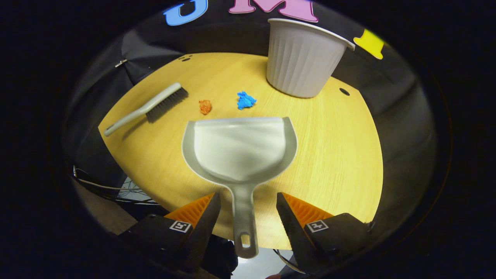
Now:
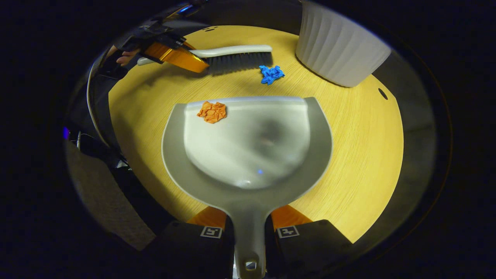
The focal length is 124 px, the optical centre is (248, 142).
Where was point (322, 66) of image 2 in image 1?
[289, 84]
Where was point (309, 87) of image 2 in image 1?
[282, 106]
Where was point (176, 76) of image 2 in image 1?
[172, 107]
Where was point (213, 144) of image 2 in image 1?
[224, 158]
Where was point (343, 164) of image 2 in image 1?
[322, 154]
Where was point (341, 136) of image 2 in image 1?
[314, 136]
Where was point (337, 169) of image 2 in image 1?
[319, 158]
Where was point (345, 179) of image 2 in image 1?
[329, 164]
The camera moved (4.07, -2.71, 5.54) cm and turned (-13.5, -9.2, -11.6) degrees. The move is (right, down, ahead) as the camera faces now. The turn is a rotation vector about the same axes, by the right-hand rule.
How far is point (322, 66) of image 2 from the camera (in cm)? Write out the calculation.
Same point in image 1: (289, 84)
Lens distortion: too large to triangulate
Depth ≈ 15.8 cm
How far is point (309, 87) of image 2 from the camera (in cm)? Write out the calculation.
Same point in image 1: (282, 106)
Lens distortion: too large to triangulate
Depth ≈ 19.7 cm
